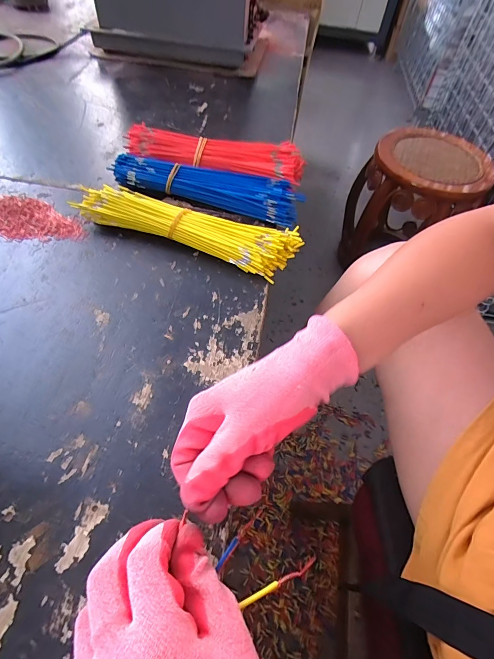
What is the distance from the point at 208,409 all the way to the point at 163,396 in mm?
103

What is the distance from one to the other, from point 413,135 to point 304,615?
3.906 ft

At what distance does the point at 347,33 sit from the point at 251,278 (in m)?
2.486

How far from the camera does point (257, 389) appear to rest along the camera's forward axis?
214mm

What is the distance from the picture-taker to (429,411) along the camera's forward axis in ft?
1.261

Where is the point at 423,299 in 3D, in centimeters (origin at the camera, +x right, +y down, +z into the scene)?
(13.1, -2.2, 25.8)

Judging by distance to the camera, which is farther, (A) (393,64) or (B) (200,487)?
(A) (393,64)

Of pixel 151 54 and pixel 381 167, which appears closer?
pixel 151 54

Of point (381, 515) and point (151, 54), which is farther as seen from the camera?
point (151, 54)

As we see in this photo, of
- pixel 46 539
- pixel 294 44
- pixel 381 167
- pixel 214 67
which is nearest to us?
pixel 46 539

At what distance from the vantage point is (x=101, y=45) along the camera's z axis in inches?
28.65

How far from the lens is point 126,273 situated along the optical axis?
394 mm

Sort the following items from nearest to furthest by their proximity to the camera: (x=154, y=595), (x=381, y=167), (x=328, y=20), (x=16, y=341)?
(x=154, y=595) < (x=16, y=341) < (x=381, y=167) < (x=328, y=20)

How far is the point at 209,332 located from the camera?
35.7 centimetres

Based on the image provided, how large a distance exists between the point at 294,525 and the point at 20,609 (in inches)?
24.79

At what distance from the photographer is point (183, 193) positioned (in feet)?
1.520

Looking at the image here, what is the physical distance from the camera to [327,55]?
6.740 ft

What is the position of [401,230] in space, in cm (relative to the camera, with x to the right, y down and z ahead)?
(57.5, -36.8, 130.2)

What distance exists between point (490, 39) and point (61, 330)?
4.498 feet

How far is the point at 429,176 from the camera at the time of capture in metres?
0.887

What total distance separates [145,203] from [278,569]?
2.400 ft

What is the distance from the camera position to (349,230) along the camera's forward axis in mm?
1176

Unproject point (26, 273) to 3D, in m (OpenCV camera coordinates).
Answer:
(-0.245, -0.062, 0.388)
